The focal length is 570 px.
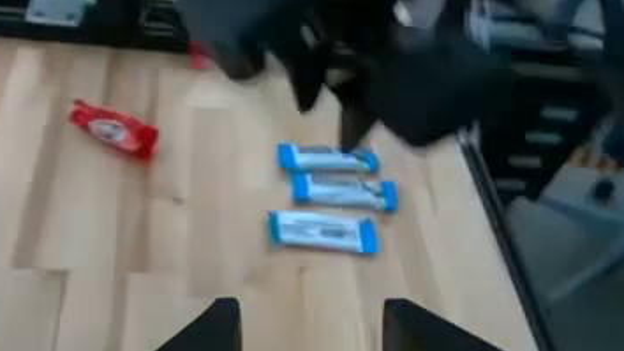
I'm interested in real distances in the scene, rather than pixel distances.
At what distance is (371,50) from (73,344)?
0.27 metres

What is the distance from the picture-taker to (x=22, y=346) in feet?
1.18

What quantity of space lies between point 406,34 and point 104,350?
0.28 m

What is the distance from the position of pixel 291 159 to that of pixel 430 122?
289 millimetres

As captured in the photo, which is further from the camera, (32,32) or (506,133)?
(506,133)

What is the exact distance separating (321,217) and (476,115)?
0.25m

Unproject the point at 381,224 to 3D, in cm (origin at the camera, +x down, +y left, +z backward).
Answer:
(4.4, -6.0, -50.8)

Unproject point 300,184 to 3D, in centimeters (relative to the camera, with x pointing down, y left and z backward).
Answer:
(0.8, 1.1, -51.1)

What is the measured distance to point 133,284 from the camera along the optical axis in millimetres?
411

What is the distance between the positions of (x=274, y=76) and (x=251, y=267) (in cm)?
24.9

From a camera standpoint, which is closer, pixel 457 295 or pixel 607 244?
pixel 457 295

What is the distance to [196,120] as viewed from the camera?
1.795 feet

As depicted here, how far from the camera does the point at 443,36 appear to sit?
269 mm

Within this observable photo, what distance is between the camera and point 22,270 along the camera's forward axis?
398 mm

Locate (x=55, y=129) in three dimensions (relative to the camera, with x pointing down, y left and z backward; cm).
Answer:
(-4.1, 23.1, -50.0)

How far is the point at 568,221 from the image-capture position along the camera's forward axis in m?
1.78

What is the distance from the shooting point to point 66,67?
55.8cm

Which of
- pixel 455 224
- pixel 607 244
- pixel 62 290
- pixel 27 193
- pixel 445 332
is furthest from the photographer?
pixel 607 244

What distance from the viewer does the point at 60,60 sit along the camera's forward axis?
1.853 feet

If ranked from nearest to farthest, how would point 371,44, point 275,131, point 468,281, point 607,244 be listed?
point 371,44, point 468,281, point 275,131, point 607,244

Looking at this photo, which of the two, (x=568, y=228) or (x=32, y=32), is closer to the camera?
(x=32, y=32)

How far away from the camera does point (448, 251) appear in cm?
50.3

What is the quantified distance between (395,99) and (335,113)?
1.146ft
